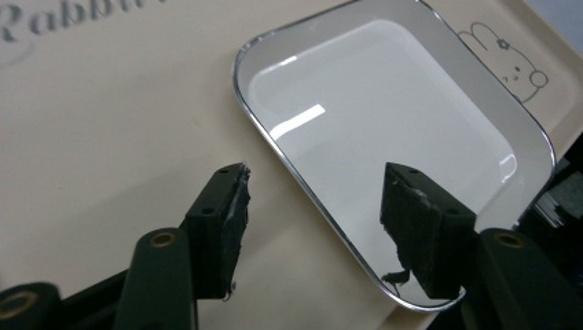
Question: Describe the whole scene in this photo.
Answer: A shallow white dish with rounded corners and a shiny metallic rim sits on a beige surface printed with lettering and a simple rabbit-like drawing. Two black gripper fingers with worn, ragged inner faces reach in from the bottom of the view. The dish looks empty apart from reflections of light.

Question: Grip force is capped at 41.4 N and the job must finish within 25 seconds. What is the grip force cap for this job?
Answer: The grip force is capped at 41.4 N.

Question: The tray near (103, 124) vs point (436, 253): is the first one nearer the camera?
Answer: No.

Question: how far away is point (444, 255) from the camera in this shot
No need to be exact.
Answer: Depth: 7 centimeters.

Question: How far off is point (327, 47) from whoever took this picture? No need to be exact.
Answer: Somewhere near 24 centimeters.

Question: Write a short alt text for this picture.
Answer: Black gripper fingers over an empty white dish on a beige printed surface.

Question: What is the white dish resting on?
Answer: A beige printed surface

Question: Does the camera see point (294, 219) at a greater distance than point (219, 70)?
Answer: No.

